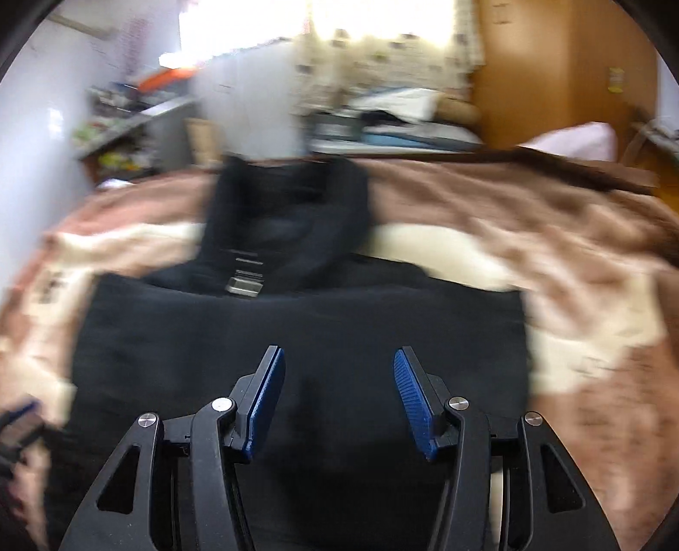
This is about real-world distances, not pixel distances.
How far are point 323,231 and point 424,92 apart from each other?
102.3 centimetres

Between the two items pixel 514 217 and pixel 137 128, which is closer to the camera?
pixel 514 217

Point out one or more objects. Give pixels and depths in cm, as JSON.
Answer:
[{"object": "dark jacket", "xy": [296, 325], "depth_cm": 19.1}]

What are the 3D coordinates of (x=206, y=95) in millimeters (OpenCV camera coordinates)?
(-745, -1031, 1106)

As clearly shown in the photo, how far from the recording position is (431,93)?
34.60 inches

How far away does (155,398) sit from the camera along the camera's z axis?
0.139 m

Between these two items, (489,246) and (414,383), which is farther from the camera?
(489,246)

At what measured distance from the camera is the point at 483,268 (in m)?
0.317

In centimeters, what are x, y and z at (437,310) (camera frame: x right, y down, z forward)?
(8.0, 2.8, 20.4)

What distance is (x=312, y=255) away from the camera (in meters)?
0.277

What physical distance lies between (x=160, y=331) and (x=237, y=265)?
13.4 centimetres

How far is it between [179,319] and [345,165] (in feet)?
0.806

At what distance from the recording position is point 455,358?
0.178 metres

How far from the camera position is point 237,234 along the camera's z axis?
33.9 cm

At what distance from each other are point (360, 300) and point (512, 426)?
0.153 meters

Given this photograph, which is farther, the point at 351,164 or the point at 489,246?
the point at 489,246

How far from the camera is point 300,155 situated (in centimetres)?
133.7

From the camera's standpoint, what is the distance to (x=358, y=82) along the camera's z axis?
3.435 ft
